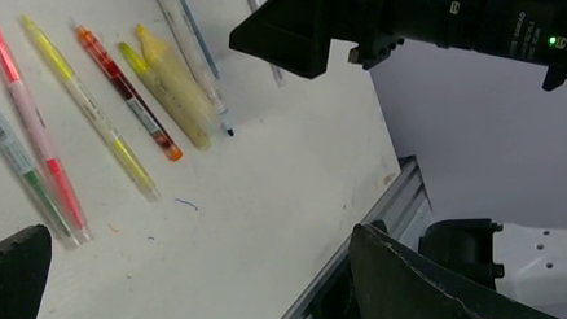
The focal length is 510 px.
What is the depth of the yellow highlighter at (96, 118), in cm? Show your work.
True span ≈ 14.6 cm
Endpoints: (22, 16), (156, 199)
Span in the image = √((156 - 22)² + (199 - 16)²) = 227 px
Depth = focal length × true span / span in the image = 510 × 14.6 / 227 = 32.8 cm
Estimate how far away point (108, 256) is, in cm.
31.5
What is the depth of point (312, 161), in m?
0.541
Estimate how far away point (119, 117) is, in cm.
34.5
